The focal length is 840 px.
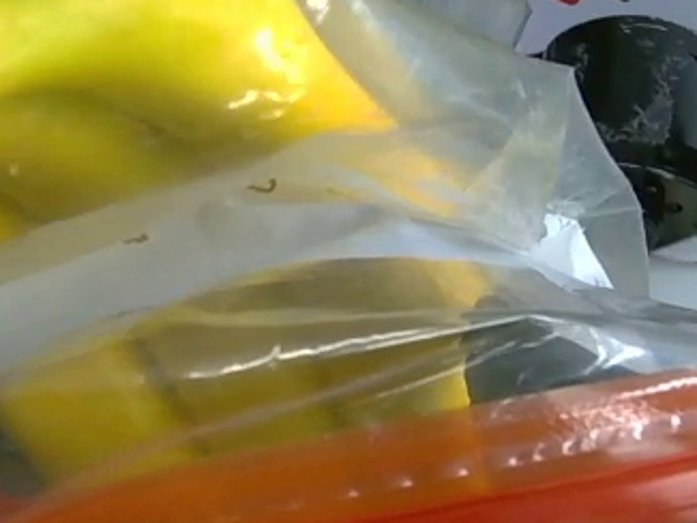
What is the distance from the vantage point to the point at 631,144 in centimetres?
30.5

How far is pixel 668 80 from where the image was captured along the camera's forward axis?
0.314 metres

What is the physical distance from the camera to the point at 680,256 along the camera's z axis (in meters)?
0.348

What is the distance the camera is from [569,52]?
1.081 ft

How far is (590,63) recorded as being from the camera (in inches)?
12.68

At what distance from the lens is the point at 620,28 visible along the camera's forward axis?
1.050 ft

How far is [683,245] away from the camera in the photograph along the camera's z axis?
1.117ft

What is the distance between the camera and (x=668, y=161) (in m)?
0.303
